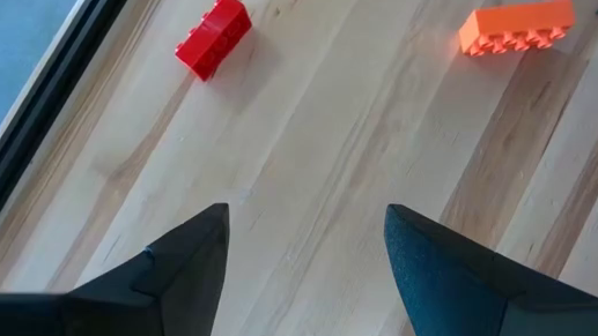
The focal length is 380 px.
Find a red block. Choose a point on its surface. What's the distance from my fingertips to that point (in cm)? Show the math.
Where the fingertips would meet: at (314, 223), depth ≈ 11.0 cm
Red block: at (208, 45), depth ≈ 28.3 cm
Forward = object depth − fingertip depth = 28.3 − 11.0 = 17.3 cm
Right of the fingertips ≈ -6.3 cm
Down from the fingertips ≈ -10.4 cm
Distance = √(forward² + right² + down²) = √(17.3² + (-6.3)² + (-10.4)²) = 21.1 cm
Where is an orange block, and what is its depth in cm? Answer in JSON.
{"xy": [514, 27], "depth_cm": 25.5}
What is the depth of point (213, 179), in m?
0.30
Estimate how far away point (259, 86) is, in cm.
30.2
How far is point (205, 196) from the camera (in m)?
0.29
